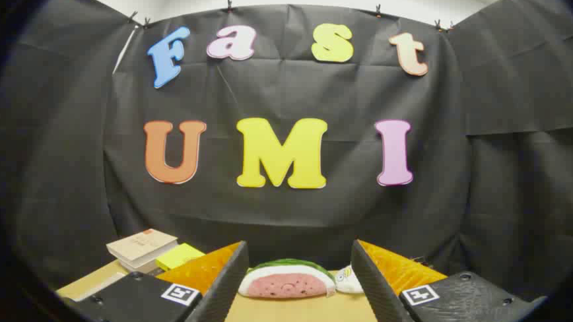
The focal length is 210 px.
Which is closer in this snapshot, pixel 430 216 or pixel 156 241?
pixel 156 241

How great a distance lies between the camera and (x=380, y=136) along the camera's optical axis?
0.81m

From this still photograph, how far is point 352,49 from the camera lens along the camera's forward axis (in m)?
0.81

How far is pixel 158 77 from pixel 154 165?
1.683 ft

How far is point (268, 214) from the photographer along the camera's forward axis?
83.1 centimetres

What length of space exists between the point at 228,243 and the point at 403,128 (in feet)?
3.05

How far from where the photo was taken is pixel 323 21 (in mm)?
820

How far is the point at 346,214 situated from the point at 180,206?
711 mm

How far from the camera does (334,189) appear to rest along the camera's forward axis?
82.4 cm

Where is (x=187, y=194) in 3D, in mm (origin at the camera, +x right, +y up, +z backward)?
(-434, -169, -845)

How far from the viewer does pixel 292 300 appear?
0.53 meters

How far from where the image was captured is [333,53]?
821 millimetres

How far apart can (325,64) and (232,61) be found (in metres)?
0.42

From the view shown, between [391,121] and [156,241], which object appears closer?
[156,241]

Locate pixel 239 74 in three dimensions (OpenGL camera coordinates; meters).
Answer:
(-0.214, 0.427, -0.840)

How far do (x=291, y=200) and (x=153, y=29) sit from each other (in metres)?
1.41

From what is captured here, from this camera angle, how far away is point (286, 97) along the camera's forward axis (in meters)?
0.83

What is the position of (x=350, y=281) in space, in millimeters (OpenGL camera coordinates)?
(183, -428, -528)

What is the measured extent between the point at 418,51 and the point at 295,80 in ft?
2.15

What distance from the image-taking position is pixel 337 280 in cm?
56.5
